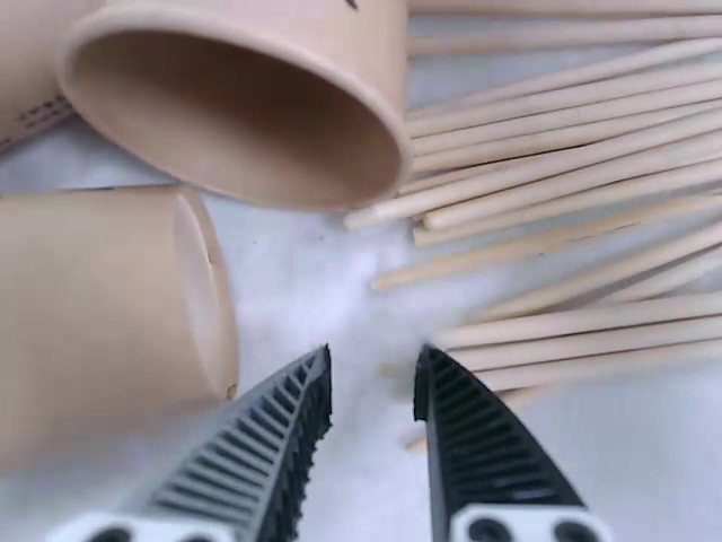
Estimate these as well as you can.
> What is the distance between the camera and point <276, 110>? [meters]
About 0.144 meters.
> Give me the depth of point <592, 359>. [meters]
About 0.131 meters.
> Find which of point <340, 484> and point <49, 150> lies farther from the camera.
Point <49, 150>.
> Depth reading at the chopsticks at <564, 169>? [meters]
About 0.137 meters.
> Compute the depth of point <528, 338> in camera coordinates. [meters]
About 0.132 meters.
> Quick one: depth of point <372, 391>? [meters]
About 0.135 meters.
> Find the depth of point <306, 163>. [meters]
About 0.141 meters.
